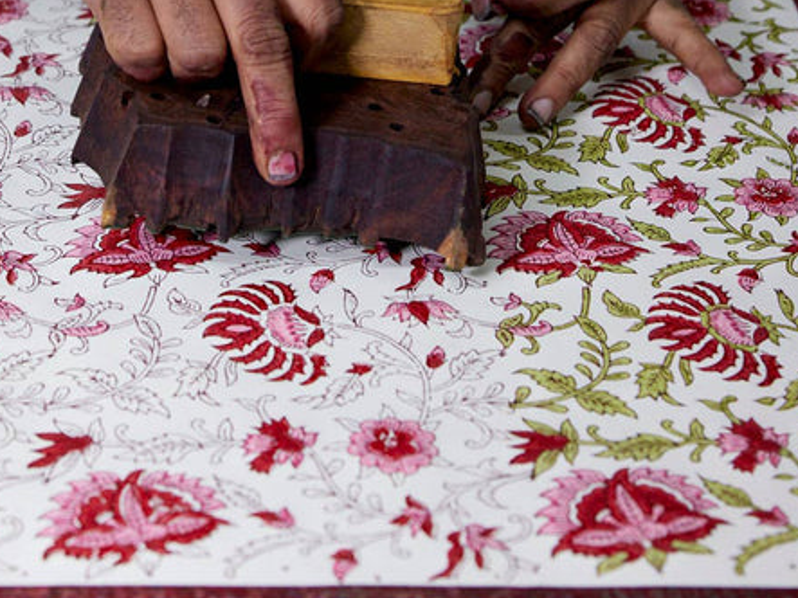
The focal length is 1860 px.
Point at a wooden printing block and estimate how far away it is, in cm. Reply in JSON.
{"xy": [339, 181], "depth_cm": 85.6}
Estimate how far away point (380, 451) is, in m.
0.775
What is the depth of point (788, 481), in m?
0.771
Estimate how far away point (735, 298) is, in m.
0.860
